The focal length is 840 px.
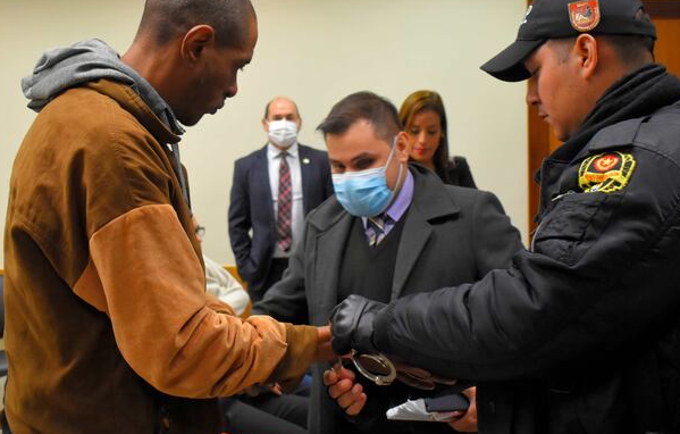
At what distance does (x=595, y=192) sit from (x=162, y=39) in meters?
0.81

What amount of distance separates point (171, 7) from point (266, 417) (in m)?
2.48

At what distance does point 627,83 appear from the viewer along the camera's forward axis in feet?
4.65

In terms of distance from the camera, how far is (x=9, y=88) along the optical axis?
5.55 m

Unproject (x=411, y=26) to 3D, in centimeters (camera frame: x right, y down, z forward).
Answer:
(47, -124, 541)

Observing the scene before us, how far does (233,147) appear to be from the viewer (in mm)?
5518

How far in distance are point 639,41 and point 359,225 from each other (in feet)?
3.44

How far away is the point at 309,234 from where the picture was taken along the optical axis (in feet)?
7.80

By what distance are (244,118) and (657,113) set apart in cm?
430

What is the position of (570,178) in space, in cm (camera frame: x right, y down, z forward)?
(39, -6, 139)

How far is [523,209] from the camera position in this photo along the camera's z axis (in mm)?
5445

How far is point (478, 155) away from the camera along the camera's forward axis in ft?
17.9

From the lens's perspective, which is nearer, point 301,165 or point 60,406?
point 60,406

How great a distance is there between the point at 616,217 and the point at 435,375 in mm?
518

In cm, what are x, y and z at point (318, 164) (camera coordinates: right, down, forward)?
(-13, -32, 509)

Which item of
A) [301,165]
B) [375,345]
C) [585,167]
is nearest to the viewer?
[585,167]

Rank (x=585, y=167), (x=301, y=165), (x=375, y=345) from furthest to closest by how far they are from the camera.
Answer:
(x=301, y=165) → (x=375, y=345) → (x=585, y=167)

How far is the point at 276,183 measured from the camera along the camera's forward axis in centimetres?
510

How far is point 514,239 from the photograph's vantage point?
7.21 feet

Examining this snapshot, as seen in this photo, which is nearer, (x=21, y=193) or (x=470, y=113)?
(x=21, y=193)

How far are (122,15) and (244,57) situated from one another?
4.18m

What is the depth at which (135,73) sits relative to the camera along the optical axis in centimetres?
148
